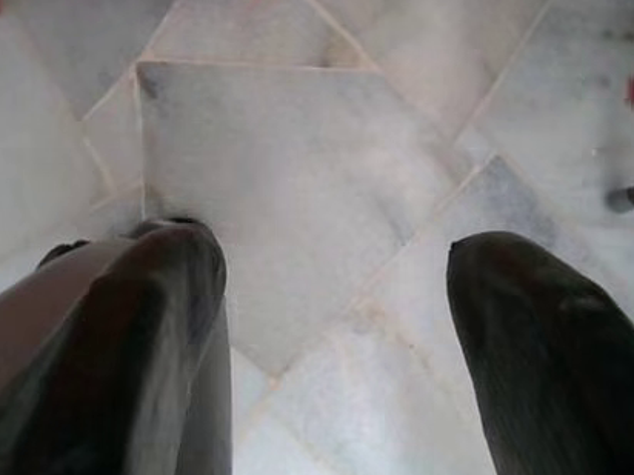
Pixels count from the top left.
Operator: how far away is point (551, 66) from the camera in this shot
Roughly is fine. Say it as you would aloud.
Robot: sixty-six centimetres
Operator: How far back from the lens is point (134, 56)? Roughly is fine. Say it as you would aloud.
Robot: fifty-nine centimetres
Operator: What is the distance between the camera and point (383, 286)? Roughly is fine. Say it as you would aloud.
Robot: sixty-seven centimetres
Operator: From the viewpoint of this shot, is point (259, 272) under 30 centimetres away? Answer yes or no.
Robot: no
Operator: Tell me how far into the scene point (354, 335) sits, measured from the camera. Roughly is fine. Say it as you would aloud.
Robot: sixty-seven centimetres
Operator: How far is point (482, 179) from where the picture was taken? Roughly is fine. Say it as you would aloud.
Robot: sixty-seven centimetres
